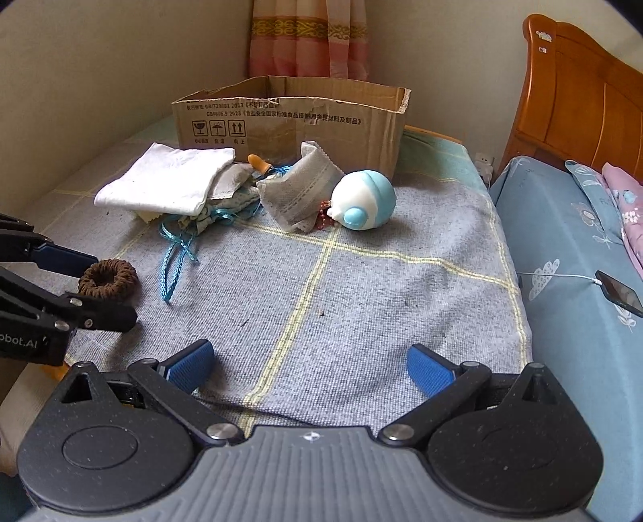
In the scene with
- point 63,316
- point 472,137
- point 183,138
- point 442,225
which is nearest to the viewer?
point 63,316

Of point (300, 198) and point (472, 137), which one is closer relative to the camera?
point (300, 198)

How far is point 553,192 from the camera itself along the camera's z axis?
629mm

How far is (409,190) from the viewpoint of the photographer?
0.904ft

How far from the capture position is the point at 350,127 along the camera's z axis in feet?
0.82

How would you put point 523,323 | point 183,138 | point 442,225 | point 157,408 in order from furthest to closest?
point 183,138
point 442,225
point 523,323
point 157,408

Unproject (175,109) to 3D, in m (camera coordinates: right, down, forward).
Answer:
(-0.154, -0.191, 0.278)

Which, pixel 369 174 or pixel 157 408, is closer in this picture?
pixel 157 408

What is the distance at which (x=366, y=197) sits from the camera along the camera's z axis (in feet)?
0.67

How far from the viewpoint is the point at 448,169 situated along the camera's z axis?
0.33 meters

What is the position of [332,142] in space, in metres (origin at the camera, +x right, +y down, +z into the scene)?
(0.021, -0.127, 0.265)

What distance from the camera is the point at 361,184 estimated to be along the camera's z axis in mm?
207

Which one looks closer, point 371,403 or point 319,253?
point 371,403

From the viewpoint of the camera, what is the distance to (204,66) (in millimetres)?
560

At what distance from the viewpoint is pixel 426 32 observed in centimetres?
79.3

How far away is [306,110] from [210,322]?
8.11 inches

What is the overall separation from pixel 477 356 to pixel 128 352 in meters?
0.20

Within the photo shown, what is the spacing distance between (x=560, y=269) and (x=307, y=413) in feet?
2.18

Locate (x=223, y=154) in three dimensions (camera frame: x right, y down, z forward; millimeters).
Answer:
(-84, -116, 262)

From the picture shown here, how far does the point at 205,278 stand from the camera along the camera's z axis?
190mm

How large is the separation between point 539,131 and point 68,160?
4.280 ft

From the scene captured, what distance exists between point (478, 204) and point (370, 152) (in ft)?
0.41

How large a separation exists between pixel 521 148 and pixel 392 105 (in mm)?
761
